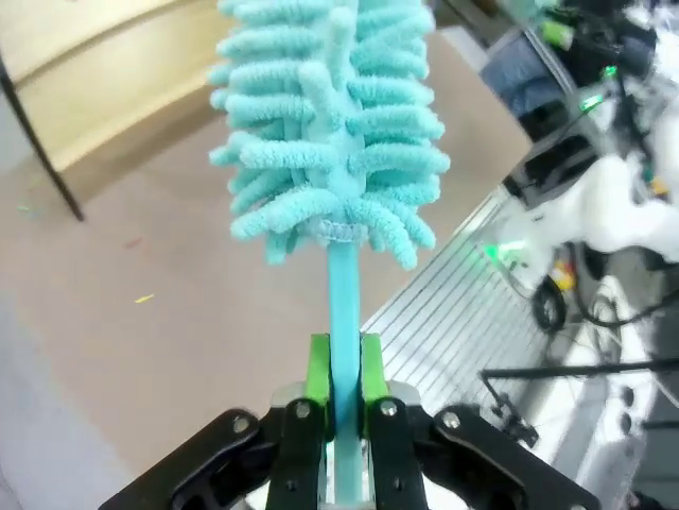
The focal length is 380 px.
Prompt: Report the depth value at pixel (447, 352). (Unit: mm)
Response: approx. 885 mm

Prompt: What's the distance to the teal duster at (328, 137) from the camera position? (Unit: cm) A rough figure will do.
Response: approx. 10 cm

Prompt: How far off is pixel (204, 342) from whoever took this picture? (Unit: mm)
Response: approx. 556 mm

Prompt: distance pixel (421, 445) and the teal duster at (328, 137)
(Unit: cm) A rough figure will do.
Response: approx. 9 cm

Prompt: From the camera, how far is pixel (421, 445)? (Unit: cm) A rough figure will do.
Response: approx. 10 cm

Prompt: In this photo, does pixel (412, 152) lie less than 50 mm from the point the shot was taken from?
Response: nope

